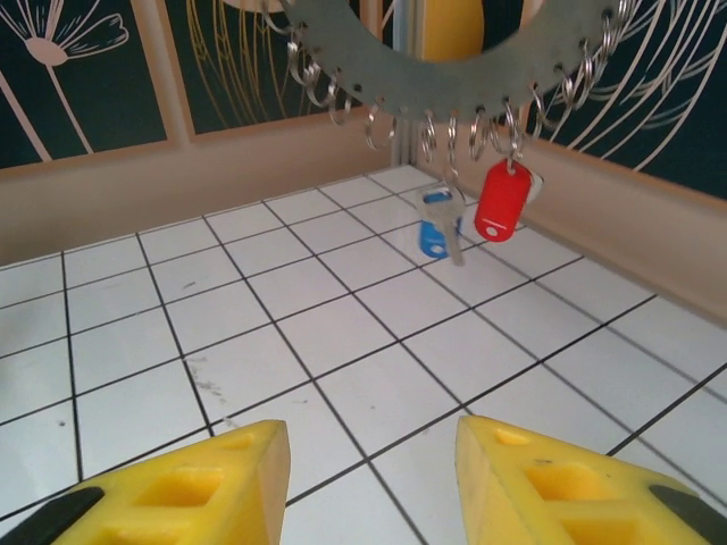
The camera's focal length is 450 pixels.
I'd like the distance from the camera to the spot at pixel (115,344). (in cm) 47.4 cm.
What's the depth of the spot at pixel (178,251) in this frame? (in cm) 62.8 cm.
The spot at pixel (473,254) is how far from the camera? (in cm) 60.4 cm.
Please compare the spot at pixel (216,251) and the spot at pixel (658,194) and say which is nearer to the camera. The spot at pixel (658,194).
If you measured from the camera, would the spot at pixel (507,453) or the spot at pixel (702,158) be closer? The spot at pixel (507,453).
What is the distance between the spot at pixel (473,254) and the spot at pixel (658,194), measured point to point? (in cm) 22.7 cm.
